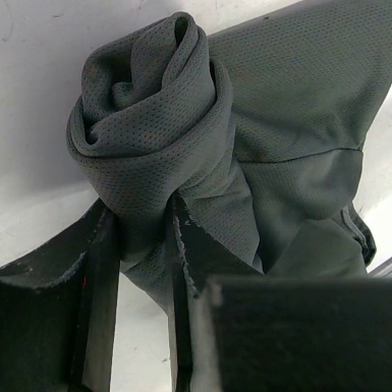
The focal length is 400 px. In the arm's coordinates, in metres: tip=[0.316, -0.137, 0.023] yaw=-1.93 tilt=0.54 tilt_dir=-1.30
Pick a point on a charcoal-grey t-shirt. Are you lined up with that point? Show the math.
Charcoal-grey t-shirt: at (153, 127)
Spot straight below the gripper: (129, 173)
Error right in the picture: about -0.003 m
Error up in the picture: about 0.039 m
Picture right, in the arm's axes = (cos(yaw), sin(yaw)) = (cos(-1.93), sin(-1.93)) = (-0.352, -0.936)
Picture up, in the arm's axes = (-sin(yaw), cos(yaw)) = (0.936, -0.352)
Move = error right * picture right + error up * picture up = -0.003 * (-0.352, -0.936) + 0.039 * (0.936, -0.352) = (0.038, -0.011) m
Target = tip + move = (0.316, -0.137) + (0.038, -0.011) = (0.354, -0.148) m
Distance to move = sqrt(0.038^2 + (-0.011)^2) = 0.040 m
Lined up (within 0.02 m)? 0.040 >= 0.02, so no
